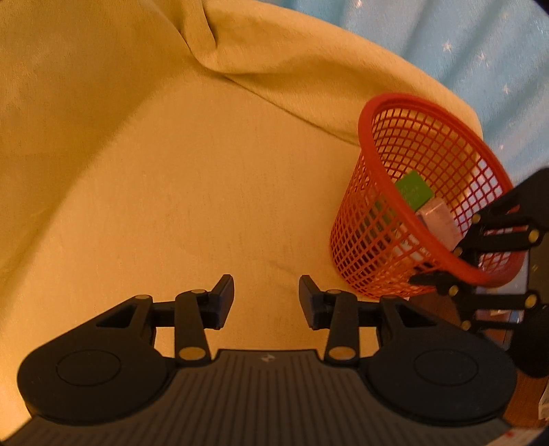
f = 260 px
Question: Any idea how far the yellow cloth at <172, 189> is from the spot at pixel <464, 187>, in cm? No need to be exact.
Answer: The distance is about 41 cm.

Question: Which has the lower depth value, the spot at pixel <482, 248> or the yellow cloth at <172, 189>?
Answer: Going with the spot at pixel <482, 248>.

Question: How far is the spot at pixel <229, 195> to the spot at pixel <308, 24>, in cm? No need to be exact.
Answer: Looks like 28 cm.

